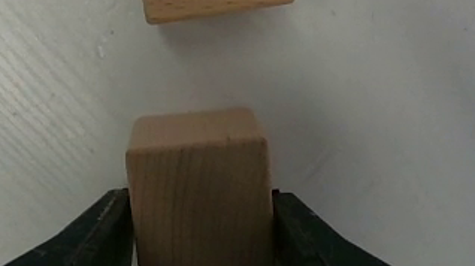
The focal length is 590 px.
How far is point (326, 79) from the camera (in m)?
0.148
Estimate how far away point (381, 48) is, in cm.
14.7
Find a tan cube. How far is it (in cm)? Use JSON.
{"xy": [197, 168], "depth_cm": 12.7}
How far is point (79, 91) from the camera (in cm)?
14.7
